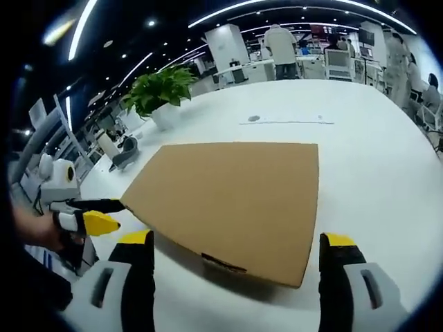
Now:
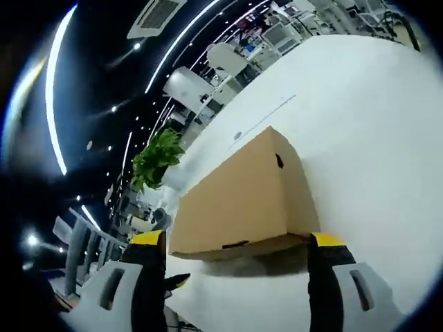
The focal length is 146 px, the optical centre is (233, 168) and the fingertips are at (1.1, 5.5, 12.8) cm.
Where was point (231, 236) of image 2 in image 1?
[220, 251]
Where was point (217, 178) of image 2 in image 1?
[218, 153]
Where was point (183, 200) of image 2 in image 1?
[164, 150]
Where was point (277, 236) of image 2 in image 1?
[283, 283]
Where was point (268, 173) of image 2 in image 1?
[300, 199]
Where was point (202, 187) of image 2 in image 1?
[194, 150]
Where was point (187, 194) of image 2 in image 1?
[172, 146]
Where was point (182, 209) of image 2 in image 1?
[157, 160]
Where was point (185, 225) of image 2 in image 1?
[151, 180]
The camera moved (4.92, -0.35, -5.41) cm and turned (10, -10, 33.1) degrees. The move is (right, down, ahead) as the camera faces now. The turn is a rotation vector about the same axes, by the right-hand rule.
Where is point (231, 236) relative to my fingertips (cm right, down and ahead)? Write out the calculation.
Same point in image 1: (220, 251)
Lens distortion: large, but it has little effect on this depth
With the camera's turn undone = (220, 251) rotated by (-10, 10, -33.1) degrees = (307, 275)
Shift in x = 307 − 231 = 76 px
Pixels from centre = 307 − 233 = 74 px
Depth = (focal length × move right − pixels from centre × move ahead) ÷ shift = (146 × 4.92 − 74 × (-5.41)) ÷ 76 = (718.32 − (-400.34)) ÷ 76 = 1118.66 ÷ 76 = 14.7 cm
Right of the camera ≈ -0.2 cm
Down from the camera ≈ 7.4 cm
From the fingertips = (right, down, depth) − fingertips = (-0.2, 7.4, 14.7) − (1.1, 5.5, 12.8) = (-1.3, 1.9, 1.9) cm
Between the fingers? no
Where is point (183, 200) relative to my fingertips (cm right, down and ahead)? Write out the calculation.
Same point in image 1: (164, 150)
Lens distortion: small
With the camera's turn undone = (164, 150) rotated by (-10, 10, -33.1) degrees = (199, 206)
Shift in x = 199 − 183 = 16 px
Pixels from centre = 199 − 233 = -34 px
Depth = (focal length × move right − pixels from centre × move ahead) ÷ shift = (146 × 4.92 − (-34) × (-5.41)) ÷ 16 = (718.32 − 183.94) ÷ 16 = 534.38 ÷ 16 = 33.4 cm
Right of the camera ≈ -12.2 cm
Down from the camera ≈ 7.8 cm
From the fingertips = (right, down, depth) − fingertips = (-12.2, 7.8, 33.4) − (1.1, 5.5, 12.8) = (-13.3, 2.3, 20.6) cm
Between the fingers? no
